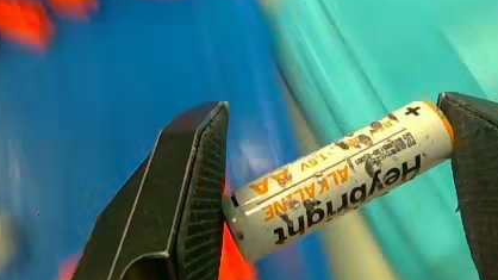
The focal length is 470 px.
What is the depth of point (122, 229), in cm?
6.3
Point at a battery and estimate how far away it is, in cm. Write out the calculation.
Position in the image: (338, 180)
Opposite edges: (232, 232), (447, 121)
Size in pixels = sqrt((447 - 232)^2 + (232 - 121)^2) = 242 px
Real size: about 4.8 cm
Distance from the camera = focal length * real size / size in pixels = 470 * 4.8 / 242 = 9.3 cm
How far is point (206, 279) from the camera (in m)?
0.074
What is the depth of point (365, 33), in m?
0.230
